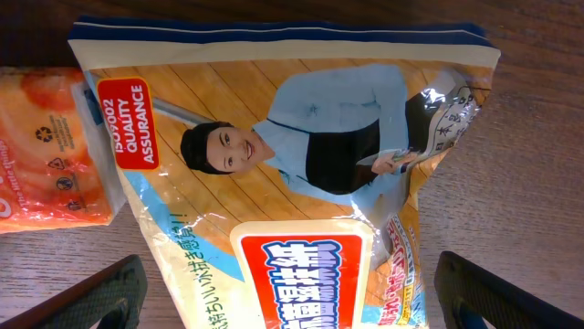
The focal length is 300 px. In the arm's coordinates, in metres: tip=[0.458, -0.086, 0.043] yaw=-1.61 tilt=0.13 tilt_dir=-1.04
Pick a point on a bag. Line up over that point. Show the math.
Bag: pixel (61, 192)
Going straight down, the gripper lands at: (286, 246)
Gap right in the image ≈ -0.075 m
Gap up in the image ≈ 0.021 m
Image right, in the arm's axes = (cos(yaw), sin(yaw)) = (cos(-1.61), sin(-1.61)) = (-0.039, -0.999)
Image up, in the arm's axes = (-sin(yaw), cos(yaw)) = (0.999, -0.039)
Move = gap right × image right + gap up × image up = -0.075 × (-0.039, -0.999) + 0.021 × (0.999, -0.039) = (0.024, 0.074) m
Target = tip + move = (0.458, -0.086) + (0.024, 0.074) = (0.482, -0.012) m
Length of the move = √(0.024² + 0.074²) = 0.078 m
Lined up before moving (within 0.02 m)? 0.078 ≥ 0.02, so no
